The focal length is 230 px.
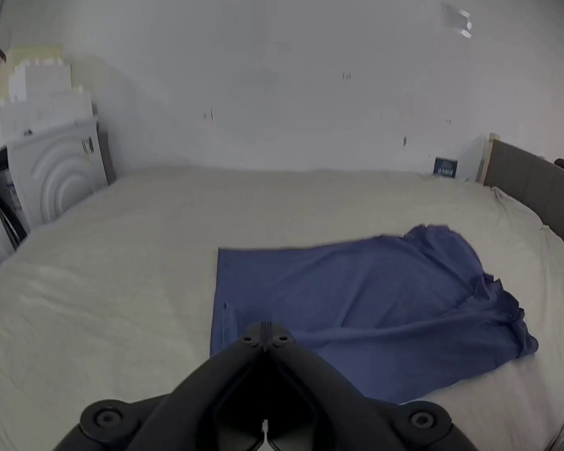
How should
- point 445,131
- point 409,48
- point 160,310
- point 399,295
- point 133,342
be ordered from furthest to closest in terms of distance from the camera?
point 445,131
point 409,48
point 399,295
point 160,310
point 133,342

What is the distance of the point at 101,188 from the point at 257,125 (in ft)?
2.845

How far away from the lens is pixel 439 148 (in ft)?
3.409

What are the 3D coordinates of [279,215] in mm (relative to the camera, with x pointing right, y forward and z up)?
(-6, 620, 26)

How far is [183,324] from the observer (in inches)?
12.03

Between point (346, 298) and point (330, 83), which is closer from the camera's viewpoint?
point (346, 298)

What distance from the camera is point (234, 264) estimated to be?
0.429 meters

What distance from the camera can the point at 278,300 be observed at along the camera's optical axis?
36.1cm

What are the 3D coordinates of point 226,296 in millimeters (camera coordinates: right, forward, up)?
(-90, 362, -119)

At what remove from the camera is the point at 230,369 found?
0.068 metres

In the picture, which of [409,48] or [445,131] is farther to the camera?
[445,131]

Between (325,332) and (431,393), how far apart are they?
0.599 ft

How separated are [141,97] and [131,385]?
48.24 inches

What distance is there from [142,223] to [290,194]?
0.467 meters

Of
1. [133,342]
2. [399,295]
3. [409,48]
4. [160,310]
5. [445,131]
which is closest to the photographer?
[133,342]

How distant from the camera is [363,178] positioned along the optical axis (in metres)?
0.947

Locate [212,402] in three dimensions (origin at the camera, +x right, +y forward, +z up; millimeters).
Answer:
(-19, 52, -52)

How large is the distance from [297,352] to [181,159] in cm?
119.3

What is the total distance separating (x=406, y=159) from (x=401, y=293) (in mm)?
956

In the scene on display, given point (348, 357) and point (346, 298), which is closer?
point (348, 357)

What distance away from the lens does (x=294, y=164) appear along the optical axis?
3.603ft

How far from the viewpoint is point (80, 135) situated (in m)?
0.735

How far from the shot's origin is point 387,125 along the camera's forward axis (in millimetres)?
997
